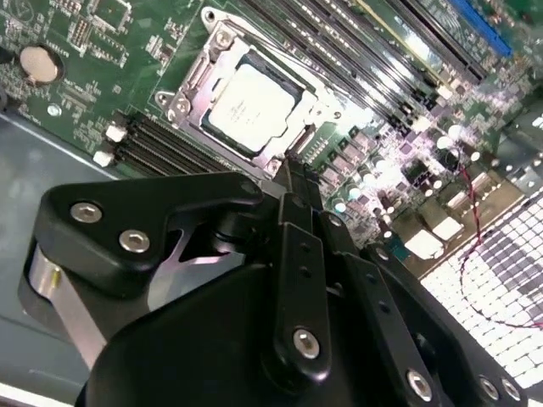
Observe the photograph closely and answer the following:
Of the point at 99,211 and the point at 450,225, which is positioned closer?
the point at 99,211

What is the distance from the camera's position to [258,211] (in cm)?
11.3

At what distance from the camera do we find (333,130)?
0.218 meters

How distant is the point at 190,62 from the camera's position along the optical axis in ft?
0.643

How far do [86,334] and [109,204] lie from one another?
0.028 metres

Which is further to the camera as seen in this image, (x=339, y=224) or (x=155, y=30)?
(x=155, y=30)

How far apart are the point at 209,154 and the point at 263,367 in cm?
18.0

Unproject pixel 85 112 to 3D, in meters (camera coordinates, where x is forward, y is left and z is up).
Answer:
(0.211, 0.117, 0.056)

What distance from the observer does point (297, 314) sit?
0.223 ft

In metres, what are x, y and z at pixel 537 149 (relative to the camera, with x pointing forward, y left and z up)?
(0.200, -0.161, 0.031)

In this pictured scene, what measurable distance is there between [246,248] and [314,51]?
13.4 centimetres

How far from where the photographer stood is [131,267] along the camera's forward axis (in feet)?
0.217

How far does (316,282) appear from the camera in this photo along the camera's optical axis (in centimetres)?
8.0

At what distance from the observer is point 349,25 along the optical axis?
0.184 meters

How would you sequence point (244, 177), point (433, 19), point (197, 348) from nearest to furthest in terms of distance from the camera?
1. point (197, 348)
2. point (244, 177)
3. point (433, 19)

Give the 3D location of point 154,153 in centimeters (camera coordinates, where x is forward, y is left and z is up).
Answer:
(22.3, 7.6, 3.2)

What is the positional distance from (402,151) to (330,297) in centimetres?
16.4

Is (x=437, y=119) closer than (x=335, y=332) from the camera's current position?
No

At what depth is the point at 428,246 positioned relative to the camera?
0.232m

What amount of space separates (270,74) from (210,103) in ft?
0.128

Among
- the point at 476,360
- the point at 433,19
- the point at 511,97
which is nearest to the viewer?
the point at 476,360

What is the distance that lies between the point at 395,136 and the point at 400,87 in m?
0.032

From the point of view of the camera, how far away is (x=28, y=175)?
19.2 cm
